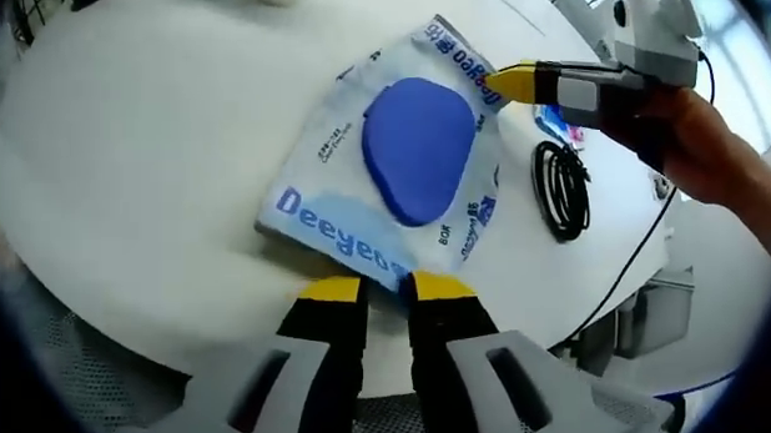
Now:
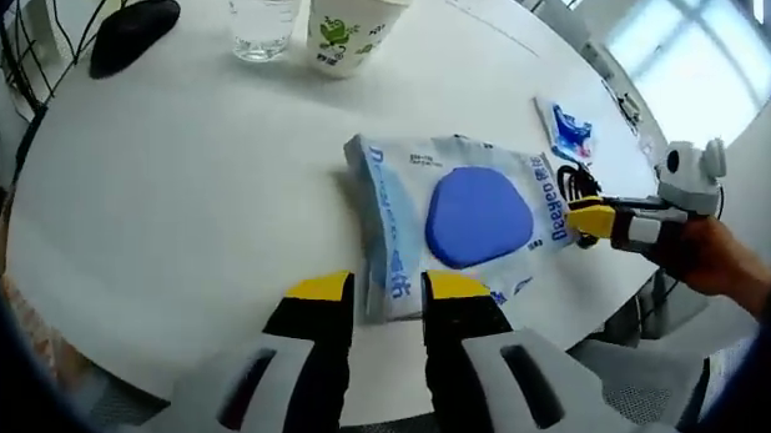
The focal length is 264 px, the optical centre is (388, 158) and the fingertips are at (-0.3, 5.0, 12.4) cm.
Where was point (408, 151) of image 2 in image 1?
[335, 74]
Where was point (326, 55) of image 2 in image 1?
out of view
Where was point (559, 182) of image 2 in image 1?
[537, 158]
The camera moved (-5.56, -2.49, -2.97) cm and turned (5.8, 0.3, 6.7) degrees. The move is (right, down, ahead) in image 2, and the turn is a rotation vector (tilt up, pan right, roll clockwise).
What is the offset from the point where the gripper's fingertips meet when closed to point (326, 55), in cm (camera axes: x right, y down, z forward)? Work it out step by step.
Match in image 1: out of view, so can't triangulate
Depth ≈ 18.2 cm
Right of the camera ≈ -4.6 cm
Down from the camera ≈ -7.6 cm
From the fingertips = (right, down, depth) - fingertips = (-4.6, -7.6, 18.2) - (-0.3, 5.0, 12.4) = (-4.3, -12.6, 5.8) cm
If I closed now, would that point be between the fingertips? no
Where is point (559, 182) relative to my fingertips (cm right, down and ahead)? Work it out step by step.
Match in image 1: (537, 158)
Lens distortion: too large to triangulate
Depth ≈ 26.8 cm
Right of the camera ≈ 20.6 cm
Down from the camera ≈ 3.0 cm
From the fingertips = (right, down, depth) - fingertips = (20.6, 3.0, 26.8) - (-0.3, 5.0, 12.4) = (20.9, -2.0, 14.4) cm
If I closed now, would that point be between the fingertips? no
